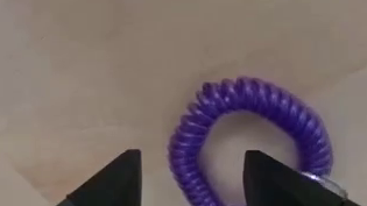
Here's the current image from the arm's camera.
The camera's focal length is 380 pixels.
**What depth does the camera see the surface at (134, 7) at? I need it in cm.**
10.7cm

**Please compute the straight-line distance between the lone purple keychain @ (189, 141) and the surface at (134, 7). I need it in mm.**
45mm

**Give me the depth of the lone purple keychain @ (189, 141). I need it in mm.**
121mm

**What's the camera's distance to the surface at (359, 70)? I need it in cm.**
11.4cm

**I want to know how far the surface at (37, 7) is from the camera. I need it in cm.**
10.8cm

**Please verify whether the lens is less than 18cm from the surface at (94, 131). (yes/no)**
Yes

